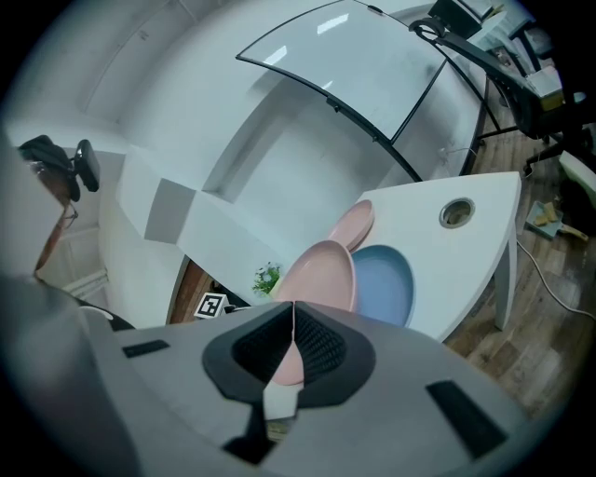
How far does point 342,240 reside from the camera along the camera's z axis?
50.9 centimetres

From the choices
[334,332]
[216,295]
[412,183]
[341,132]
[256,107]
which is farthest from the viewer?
[341,132]

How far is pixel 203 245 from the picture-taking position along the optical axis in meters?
0.754

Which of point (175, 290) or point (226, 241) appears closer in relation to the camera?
point (226, 241)

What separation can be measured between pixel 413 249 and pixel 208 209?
86.9 cm

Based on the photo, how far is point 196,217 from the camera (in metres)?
0.719

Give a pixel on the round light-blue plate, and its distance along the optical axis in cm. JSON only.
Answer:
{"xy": [387, 284], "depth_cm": 20.8}

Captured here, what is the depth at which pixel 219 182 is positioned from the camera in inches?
32.60

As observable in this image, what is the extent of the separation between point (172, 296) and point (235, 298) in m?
0.778

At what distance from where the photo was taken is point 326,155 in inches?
30.53

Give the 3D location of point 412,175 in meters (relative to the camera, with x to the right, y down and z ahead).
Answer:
(0.511, -0.260, 0.497)

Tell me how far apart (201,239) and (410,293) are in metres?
0.932

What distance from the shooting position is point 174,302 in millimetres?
1093

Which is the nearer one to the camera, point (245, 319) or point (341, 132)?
point (245, 319)

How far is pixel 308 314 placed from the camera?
8.5 cm

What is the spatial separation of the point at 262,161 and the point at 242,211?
0.340 m

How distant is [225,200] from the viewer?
84.6cm

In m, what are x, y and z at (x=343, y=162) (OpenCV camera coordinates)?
(0.281, -0.434, 0.779)
